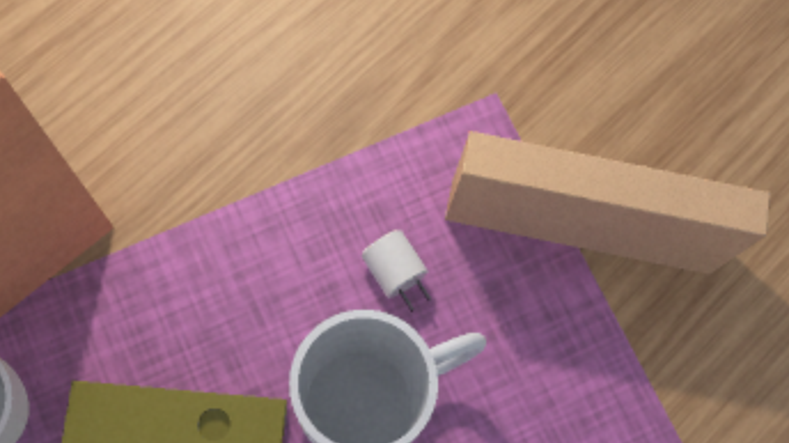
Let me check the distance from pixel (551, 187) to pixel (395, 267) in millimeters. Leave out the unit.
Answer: 111
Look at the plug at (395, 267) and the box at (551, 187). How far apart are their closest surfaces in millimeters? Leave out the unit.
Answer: 32
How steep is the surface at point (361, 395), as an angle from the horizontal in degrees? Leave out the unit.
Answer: 0
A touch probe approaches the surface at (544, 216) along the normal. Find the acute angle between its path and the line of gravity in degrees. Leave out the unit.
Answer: 90
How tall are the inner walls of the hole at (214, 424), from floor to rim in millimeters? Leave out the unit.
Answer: 6
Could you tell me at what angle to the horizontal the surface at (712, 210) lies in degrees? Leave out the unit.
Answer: 1
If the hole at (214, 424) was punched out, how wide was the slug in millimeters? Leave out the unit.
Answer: 20
